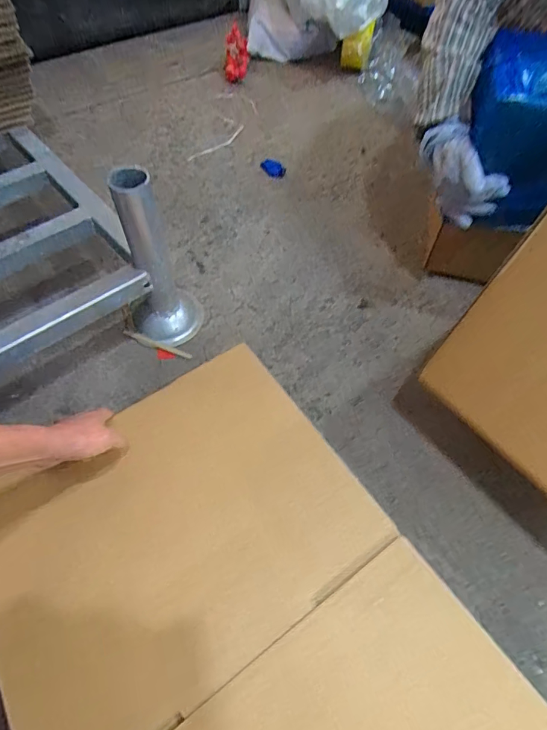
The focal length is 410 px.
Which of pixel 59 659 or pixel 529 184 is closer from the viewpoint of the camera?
pixel 59 659

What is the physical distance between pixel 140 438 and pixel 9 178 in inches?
24.00

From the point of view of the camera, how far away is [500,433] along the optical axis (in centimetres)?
53.7

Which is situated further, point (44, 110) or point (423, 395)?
point (44, 110)

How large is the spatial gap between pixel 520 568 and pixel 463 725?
0.227 meters

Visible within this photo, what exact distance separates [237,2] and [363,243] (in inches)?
38.28

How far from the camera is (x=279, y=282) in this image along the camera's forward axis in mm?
859

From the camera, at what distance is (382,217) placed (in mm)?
944

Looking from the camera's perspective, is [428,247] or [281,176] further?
[281,176]

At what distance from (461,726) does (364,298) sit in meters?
0.653

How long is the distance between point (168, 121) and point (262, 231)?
506mm

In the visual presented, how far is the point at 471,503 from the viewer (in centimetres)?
62.0

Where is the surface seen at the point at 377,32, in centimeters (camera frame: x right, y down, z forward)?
(31.4, -100.4, 125.5)

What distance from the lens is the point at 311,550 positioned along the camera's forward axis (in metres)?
0.518

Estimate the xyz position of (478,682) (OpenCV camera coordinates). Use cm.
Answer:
(22.3, 34.5, 44.1)

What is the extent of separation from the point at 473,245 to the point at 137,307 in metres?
0.670

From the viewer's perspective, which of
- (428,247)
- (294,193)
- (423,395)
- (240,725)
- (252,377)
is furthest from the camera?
(294,193)

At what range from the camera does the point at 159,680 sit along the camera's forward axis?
0.448 meters

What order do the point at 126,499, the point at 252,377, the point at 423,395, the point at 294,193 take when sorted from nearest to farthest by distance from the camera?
the point at 126,499, the point at 252,377, the point at 423,395, the point at 294,193

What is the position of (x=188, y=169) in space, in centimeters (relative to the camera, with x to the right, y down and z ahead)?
(-21.1, -48.7, 103.0)

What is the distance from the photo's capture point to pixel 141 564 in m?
0.511

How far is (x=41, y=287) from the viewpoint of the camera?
85.5 cm

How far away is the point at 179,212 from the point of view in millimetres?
970
